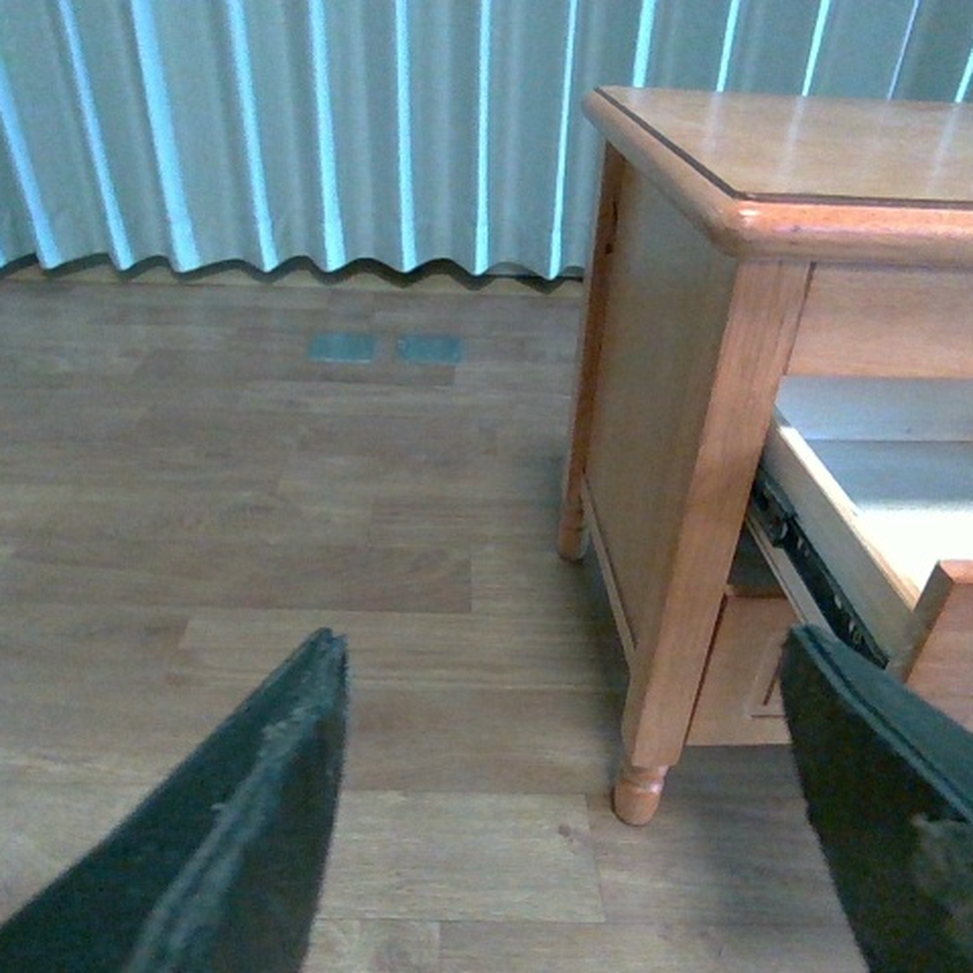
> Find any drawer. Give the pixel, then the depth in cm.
(965,592), 29 cm
